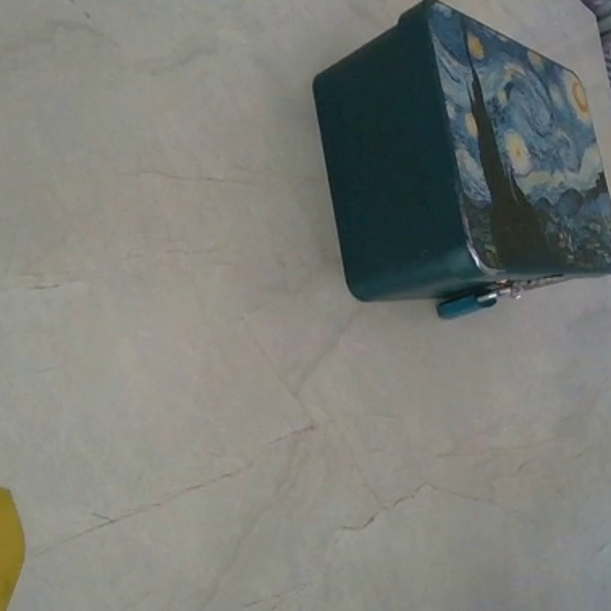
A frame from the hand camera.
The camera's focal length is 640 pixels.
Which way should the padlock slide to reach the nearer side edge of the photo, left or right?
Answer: Right.
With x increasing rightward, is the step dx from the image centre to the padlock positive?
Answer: Yes.
